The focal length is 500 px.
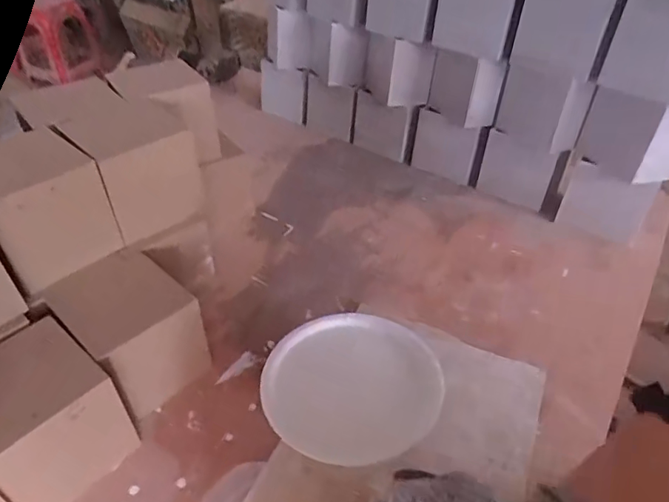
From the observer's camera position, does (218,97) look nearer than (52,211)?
No

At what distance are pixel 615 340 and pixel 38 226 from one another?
65.1 centimetres

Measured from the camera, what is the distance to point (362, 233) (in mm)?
746

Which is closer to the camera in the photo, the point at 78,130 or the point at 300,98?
the point at 78,130

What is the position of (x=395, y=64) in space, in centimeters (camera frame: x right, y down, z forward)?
(10.4, -31.9, 85.7)

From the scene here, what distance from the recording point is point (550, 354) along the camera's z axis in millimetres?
585

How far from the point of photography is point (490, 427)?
539mm

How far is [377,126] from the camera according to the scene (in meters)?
0.92

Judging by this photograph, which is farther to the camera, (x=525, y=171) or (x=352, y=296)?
(x=525, y=171)

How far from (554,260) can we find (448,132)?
0.28 m

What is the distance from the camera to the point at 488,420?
541 mm

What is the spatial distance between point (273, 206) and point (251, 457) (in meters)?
0.42

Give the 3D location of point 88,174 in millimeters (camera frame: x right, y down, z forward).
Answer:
(-250, -78, 511)

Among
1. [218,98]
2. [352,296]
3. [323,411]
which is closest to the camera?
[323,411]

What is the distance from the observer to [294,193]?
0.85m

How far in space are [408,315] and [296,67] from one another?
62.9 cm

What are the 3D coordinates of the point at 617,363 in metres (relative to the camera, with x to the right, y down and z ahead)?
(0.326, 0.129, 0.579)

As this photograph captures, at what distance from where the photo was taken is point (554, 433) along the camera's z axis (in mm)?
517

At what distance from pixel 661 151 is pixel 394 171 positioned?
16.52 inches

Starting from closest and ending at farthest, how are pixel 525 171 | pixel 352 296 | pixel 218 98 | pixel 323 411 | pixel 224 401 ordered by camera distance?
pixel 323 411
pixel 224 401
pixel 352 296
pixel 525 171
pixel 218 98

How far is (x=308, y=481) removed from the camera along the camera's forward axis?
18.62 inches

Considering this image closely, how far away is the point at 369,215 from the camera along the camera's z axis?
2.593 ft

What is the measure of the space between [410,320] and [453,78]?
1.416 ft
